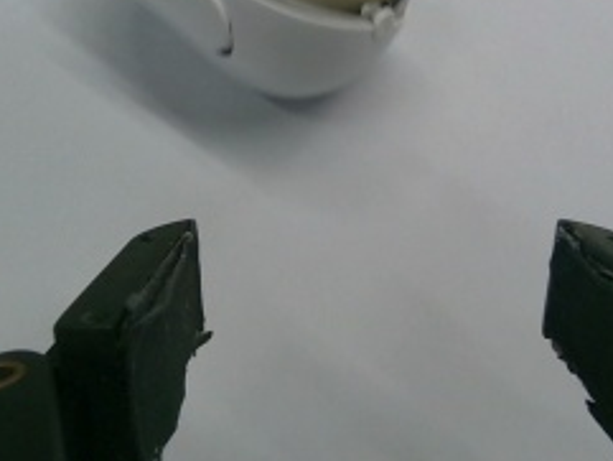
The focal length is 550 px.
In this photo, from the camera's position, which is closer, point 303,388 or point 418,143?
point 303,388

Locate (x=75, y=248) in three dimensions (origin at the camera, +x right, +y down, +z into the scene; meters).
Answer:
(-0.076, 0.006, 0.186)

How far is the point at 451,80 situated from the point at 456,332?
10.8 cm

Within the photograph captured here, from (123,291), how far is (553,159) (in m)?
0.18

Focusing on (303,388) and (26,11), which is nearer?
(303,388)

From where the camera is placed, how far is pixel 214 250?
18.8cm

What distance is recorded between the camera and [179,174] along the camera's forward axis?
200mm

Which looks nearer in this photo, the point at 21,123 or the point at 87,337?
the point at 87,337

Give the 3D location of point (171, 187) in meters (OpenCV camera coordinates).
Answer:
(-0.048, -0.015, 0.198)

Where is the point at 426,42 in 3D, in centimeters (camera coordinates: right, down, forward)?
(5.2, -8.2, 23.7)

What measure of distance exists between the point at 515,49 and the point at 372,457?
0.18m

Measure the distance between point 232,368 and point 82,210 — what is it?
0.08 metres

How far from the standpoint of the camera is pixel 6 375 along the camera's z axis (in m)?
0.07

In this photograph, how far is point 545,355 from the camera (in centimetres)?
17.7

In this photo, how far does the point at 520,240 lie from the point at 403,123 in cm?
6.3

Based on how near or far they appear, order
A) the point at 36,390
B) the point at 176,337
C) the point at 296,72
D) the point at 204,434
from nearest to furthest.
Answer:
1. the point at 36,390
2. the point at 176,337
3. the point at 204,434
4. the point at 296,72

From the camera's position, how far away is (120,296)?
0.245 ft

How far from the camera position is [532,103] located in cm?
22.4

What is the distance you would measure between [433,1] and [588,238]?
19.3 cm

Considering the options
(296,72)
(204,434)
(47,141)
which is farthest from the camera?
(47,141)

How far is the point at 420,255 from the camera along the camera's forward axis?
0.19 m

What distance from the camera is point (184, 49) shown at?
22.8 centimetres

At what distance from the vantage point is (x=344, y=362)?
0.567ft
